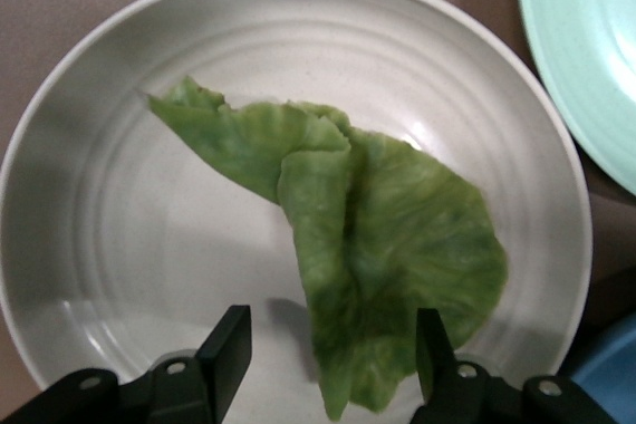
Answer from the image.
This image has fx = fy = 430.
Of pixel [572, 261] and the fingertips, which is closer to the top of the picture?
Pixel [572, 261].
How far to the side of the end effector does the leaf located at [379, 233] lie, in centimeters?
Right 1.7 centimeters.
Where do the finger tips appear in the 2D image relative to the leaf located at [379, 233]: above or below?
Below.
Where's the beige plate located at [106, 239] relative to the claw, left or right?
Left.
